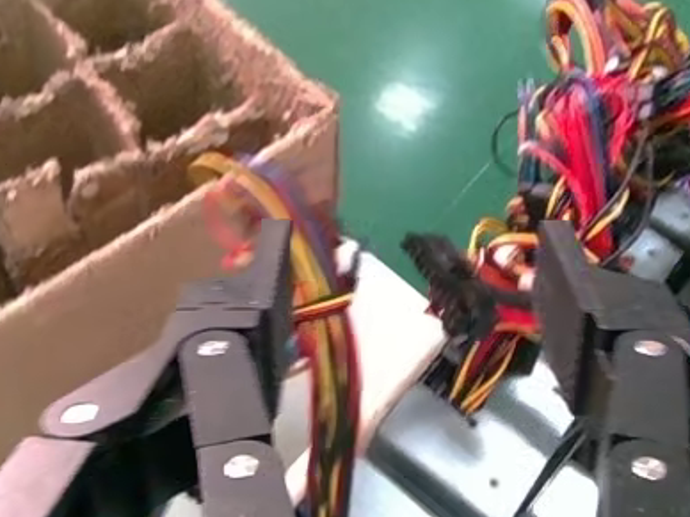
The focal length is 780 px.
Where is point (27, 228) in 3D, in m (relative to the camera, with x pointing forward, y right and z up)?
(0.482, -0.195, 0.019)

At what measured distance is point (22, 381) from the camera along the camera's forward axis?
0.428 m

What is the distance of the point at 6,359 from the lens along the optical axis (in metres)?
0.408

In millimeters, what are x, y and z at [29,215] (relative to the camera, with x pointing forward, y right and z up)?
(479, -193, 26)

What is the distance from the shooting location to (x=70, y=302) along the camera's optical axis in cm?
41.6

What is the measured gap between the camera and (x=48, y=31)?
55.0 centimetres

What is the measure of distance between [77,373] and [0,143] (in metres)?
0.168

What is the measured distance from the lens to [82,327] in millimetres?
436

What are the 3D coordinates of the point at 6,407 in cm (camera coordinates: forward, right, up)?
(43.4, -18.6, -8.2)

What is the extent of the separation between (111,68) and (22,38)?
100 millimetres

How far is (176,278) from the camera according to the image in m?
0.472

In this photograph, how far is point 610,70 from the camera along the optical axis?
0.349 meters

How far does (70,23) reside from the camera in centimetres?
60.1

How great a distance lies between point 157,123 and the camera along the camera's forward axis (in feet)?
1.965
